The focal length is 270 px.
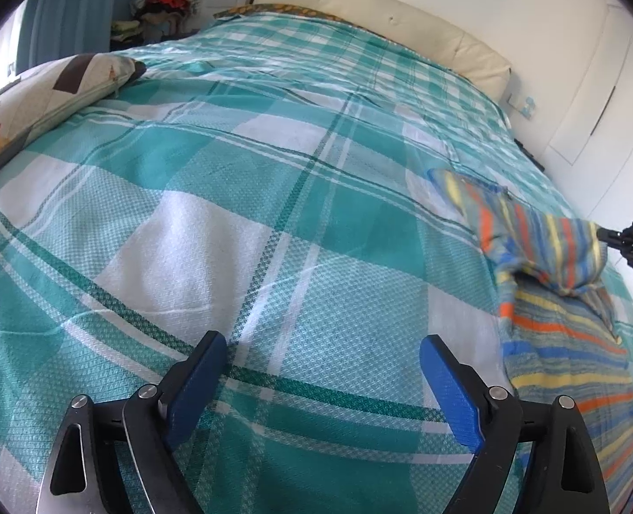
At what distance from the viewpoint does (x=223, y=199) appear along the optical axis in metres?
0.144

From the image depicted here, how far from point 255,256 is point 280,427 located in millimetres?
77

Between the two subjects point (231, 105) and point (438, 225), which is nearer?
point (438, 225)

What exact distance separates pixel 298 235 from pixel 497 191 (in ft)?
1.028

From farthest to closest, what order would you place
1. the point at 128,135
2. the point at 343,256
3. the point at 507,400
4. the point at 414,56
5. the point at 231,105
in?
the point at 414,56 > the point at 231,105 > the point at 128,135 > the point at 343,256 > the point at 507,400

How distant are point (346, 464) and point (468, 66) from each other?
1.772m

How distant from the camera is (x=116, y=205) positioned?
0.399 ft

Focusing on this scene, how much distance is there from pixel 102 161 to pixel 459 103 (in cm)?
132.3

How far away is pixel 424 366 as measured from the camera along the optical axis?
10.4cm

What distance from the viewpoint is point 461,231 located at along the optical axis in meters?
0.202

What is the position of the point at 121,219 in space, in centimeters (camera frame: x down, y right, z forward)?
(-2.1, -10.5, 11.7)

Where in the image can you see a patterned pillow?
(34, 105)

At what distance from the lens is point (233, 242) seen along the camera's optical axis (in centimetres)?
12.7

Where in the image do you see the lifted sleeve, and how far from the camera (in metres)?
[540,245], 0.252 metres

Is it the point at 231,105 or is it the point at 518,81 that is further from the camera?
the point at 518,81

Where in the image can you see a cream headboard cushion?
[391, 27]

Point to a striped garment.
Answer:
(557, 323)

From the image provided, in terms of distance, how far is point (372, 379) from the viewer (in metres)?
0.101

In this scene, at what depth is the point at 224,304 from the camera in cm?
10.5

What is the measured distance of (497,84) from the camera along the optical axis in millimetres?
1087

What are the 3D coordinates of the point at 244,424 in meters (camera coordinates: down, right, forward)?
(0.060, -0.026, 0.080)
